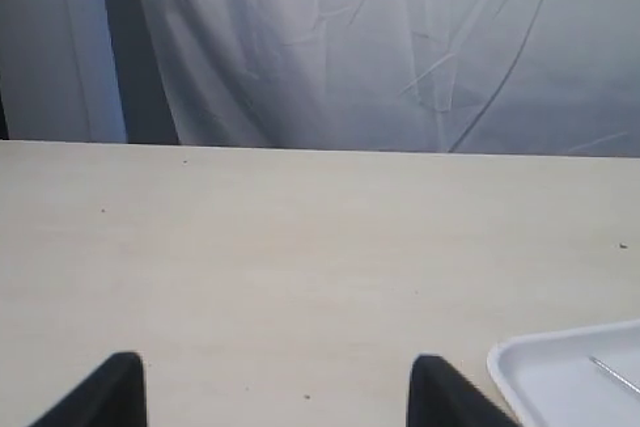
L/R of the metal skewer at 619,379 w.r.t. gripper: Right.
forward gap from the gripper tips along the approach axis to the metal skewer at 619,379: 9 inches.
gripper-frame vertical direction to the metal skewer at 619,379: Down.
